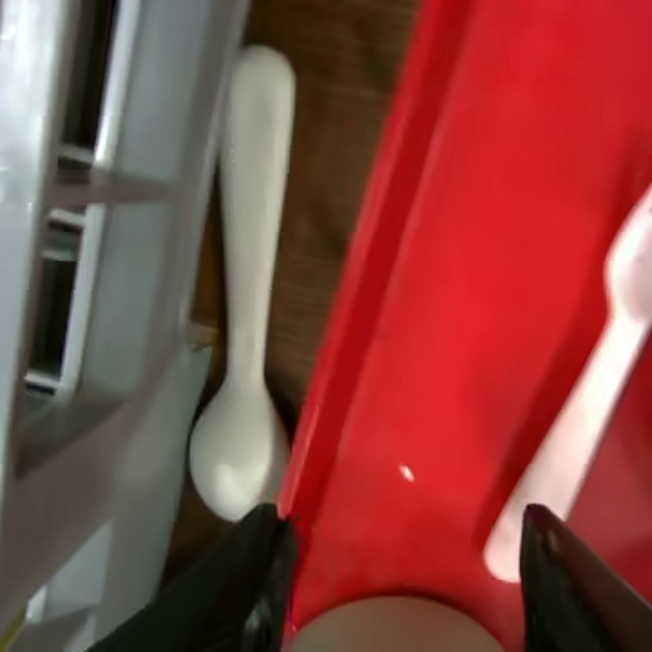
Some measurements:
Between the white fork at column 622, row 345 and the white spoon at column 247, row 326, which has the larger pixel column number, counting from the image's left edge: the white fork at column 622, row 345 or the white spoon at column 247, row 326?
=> the white fork
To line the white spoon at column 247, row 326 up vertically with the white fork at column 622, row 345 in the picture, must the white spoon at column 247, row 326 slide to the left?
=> no
